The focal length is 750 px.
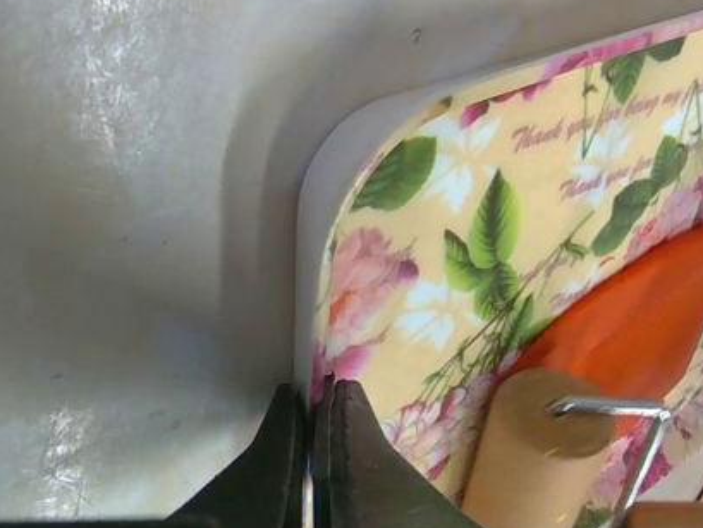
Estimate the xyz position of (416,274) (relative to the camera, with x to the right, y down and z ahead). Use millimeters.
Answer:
(13, 2, 150)

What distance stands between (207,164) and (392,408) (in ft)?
0.27

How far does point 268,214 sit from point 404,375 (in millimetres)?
60

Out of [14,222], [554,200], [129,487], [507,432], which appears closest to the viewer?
[14,222]

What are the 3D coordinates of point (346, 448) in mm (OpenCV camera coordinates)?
(-1, 26, 105)

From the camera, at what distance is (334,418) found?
0.393ft

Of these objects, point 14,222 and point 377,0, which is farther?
point 377,0

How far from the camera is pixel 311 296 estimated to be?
0.13 metres

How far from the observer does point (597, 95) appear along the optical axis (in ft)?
0.52

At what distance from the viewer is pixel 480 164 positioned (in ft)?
0.48

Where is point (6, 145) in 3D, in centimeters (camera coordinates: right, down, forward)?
(-4.3, -1.5, 9.1)

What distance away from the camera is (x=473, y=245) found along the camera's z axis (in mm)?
158

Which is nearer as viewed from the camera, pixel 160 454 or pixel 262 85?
pixel 262 85

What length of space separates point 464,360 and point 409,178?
0.06 metres

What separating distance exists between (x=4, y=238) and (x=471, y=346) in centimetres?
11.5

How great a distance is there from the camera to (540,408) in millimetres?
196

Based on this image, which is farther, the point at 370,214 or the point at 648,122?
the point at 648,122

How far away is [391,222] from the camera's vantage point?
0.14 m

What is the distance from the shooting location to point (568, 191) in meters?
0.17

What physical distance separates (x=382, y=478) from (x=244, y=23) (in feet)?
0.21

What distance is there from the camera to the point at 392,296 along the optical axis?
0.487 feet

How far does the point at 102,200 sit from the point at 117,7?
0.086 ft

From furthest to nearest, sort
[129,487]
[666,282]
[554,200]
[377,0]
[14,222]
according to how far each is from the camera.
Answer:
[666,282] > [554,200] > [129,487] > [377,0] > [14,222]
